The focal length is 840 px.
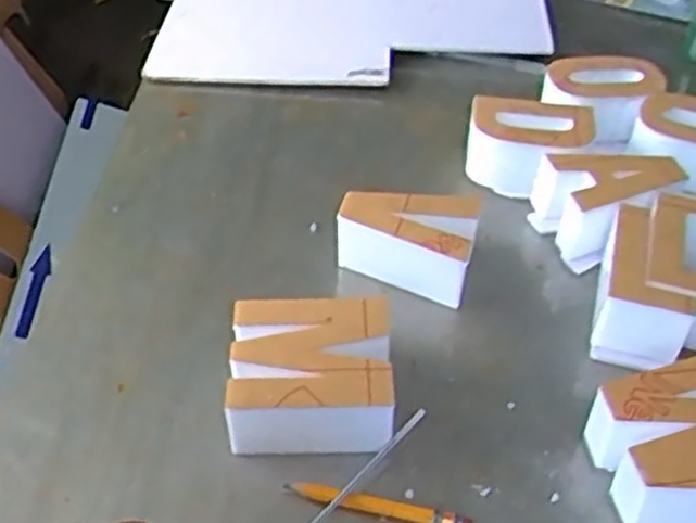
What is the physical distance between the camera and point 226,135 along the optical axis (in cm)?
63.8

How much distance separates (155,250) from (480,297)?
0.695ft

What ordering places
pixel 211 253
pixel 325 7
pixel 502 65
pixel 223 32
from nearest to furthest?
pixel 211 253
pixel 502 65
pixel 325 7
pixel 223 32

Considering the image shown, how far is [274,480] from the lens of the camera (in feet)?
1.40

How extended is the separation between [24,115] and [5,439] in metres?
1.40

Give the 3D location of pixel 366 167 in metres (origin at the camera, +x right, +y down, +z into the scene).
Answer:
(0.014, -0.071, 0.633)

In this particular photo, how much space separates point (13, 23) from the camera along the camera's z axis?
6.071 feet

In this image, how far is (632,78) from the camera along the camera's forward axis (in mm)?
638

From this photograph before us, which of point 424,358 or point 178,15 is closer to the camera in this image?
point 424,358

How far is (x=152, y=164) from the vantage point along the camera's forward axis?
2.004ft

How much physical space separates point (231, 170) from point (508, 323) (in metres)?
0.23

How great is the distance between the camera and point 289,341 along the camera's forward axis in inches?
17.29

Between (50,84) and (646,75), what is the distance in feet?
5.04

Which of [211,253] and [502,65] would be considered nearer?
[211,253]

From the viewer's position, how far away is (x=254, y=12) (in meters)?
1.41

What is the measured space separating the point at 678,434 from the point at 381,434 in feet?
0.46

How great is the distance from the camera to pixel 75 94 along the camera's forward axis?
1896 mm

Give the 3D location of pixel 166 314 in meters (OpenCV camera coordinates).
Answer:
(-0.110, 0.032, 0.509)

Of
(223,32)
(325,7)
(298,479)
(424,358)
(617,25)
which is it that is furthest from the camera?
(223,32)

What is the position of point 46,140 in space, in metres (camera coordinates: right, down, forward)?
(-0.632, -0.254, 1.743)

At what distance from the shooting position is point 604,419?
1.354 feet

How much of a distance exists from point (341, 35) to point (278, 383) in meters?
0.92

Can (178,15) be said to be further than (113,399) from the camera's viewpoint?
Yes
